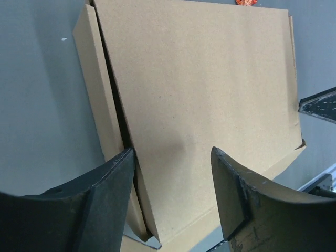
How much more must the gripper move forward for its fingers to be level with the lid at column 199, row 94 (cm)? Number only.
5

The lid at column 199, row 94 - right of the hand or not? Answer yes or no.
yes

